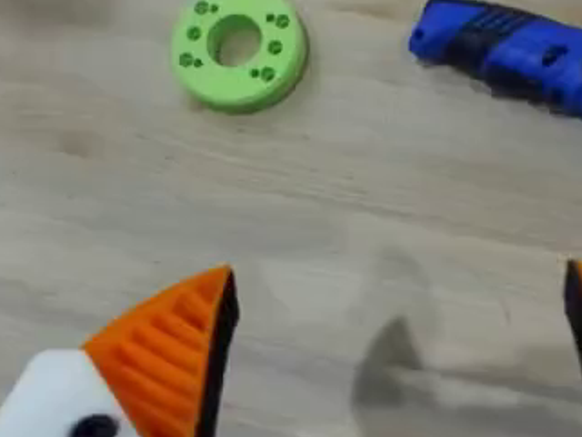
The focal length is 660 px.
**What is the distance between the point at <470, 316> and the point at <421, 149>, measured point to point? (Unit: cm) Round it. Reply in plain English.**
From the point at <470, 316> to the point at <421, 149> it is 11 cm.

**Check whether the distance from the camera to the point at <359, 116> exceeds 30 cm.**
yes

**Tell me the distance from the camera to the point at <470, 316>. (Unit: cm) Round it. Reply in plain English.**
The estimated depth of the point at <470, 316> from the camera is 40 cm.

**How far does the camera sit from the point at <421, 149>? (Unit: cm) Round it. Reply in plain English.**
Relative to the camera, the point at <421, 149> sits at a depth of 43 cm.

